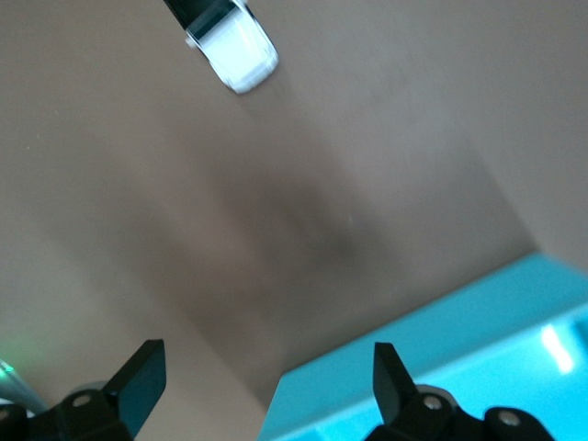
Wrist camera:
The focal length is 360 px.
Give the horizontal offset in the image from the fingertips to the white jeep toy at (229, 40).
40 millimetres to the left.
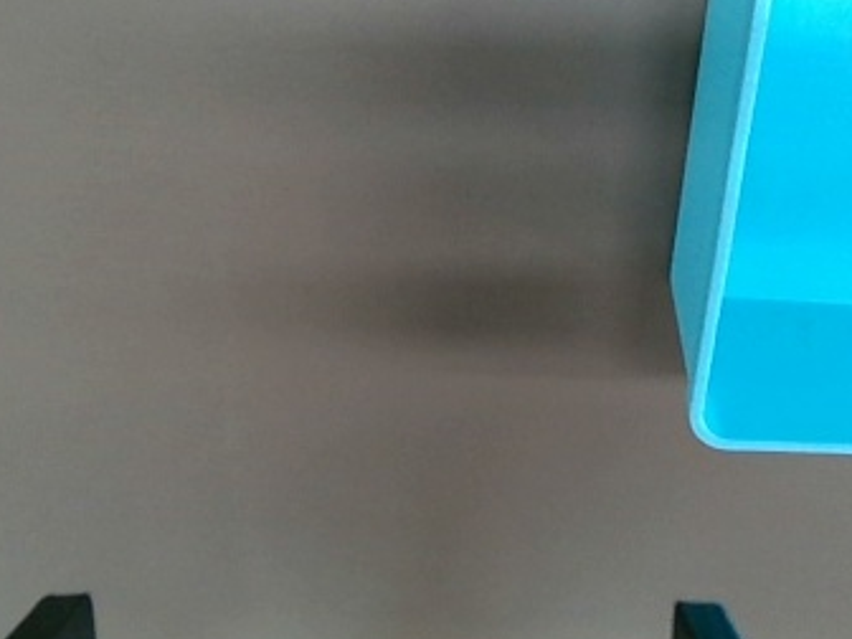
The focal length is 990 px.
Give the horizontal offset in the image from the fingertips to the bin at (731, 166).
94 millimetres to the right.
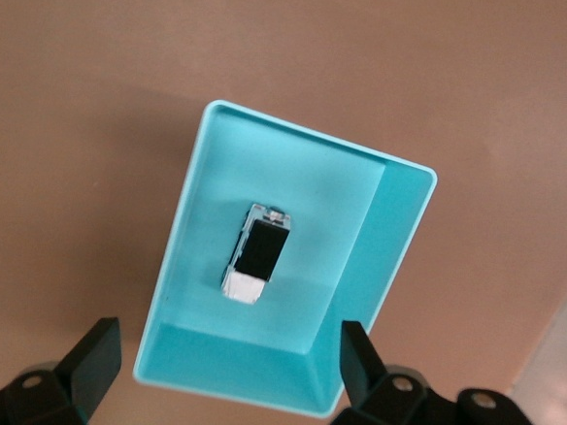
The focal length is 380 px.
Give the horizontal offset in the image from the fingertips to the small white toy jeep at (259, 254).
15 millimetres to the right.
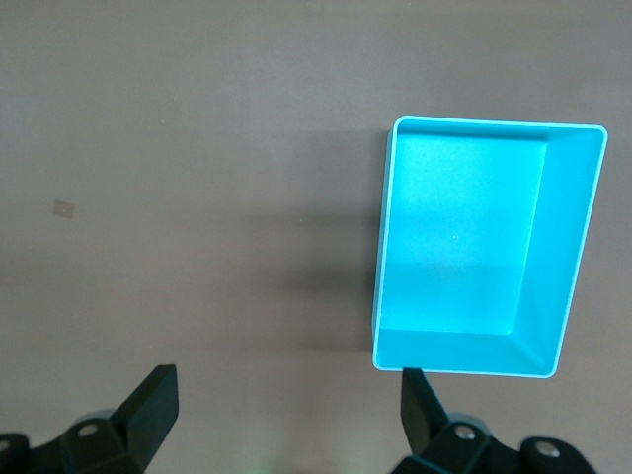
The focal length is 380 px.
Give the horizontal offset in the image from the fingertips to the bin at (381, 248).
94 millimetres to the right.
